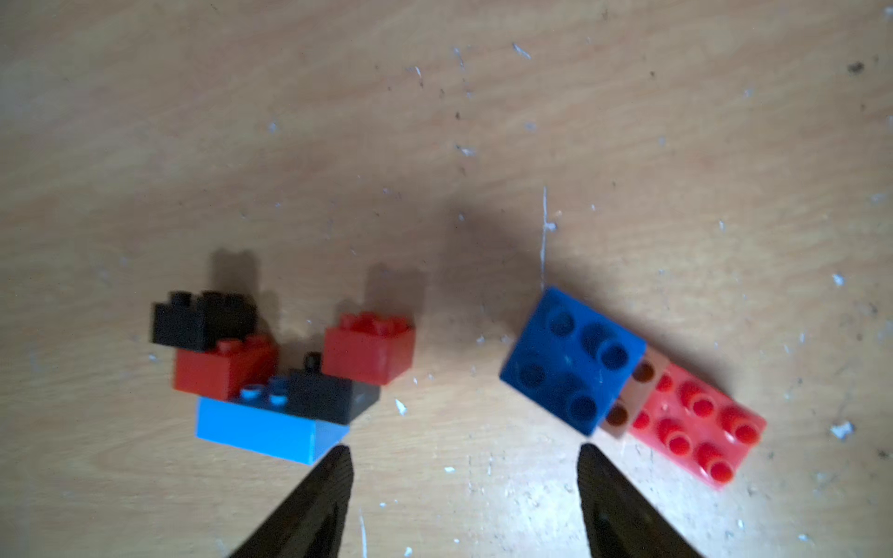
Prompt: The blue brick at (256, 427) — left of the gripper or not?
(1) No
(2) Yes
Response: 2

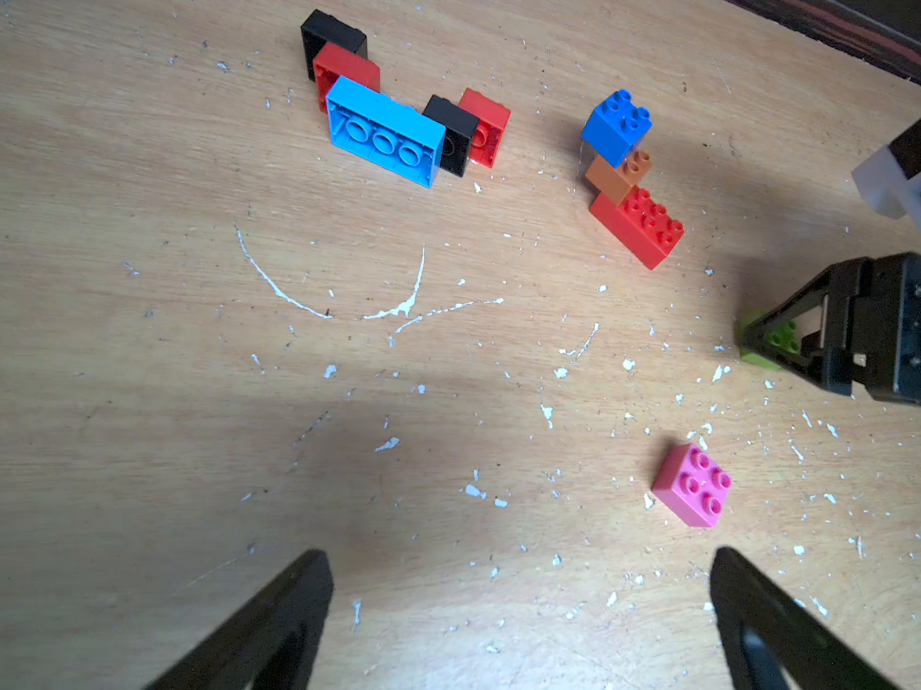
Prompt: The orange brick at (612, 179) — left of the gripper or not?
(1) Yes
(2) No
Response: 2

